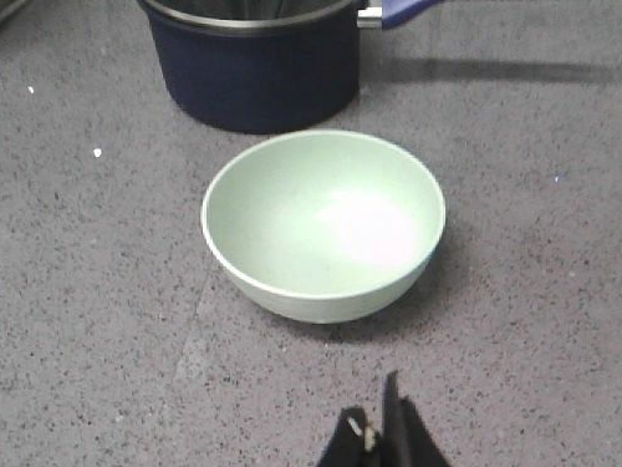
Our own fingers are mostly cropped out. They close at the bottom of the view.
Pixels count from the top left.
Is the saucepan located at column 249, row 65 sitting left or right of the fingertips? left
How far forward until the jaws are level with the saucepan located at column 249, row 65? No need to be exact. 14 in
